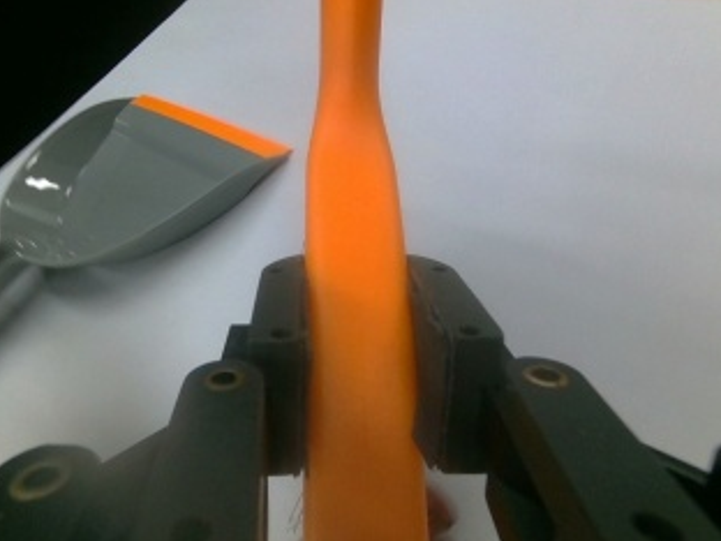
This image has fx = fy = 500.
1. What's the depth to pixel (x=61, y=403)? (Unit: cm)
Pixel (x=61, y=403) sits about 24.7 centimeters away.
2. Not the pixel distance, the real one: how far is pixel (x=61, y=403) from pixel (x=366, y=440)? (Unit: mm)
That's roughly 232 millimeters.
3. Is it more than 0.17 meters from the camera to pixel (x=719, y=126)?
Yes.
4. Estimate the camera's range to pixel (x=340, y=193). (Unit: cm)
Approximately 9.1 centimeters.
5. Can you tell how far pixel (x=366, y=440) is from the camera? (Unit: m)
Close to 0.081 meters.
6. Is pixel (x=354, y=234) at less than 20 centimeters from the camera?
Yes.
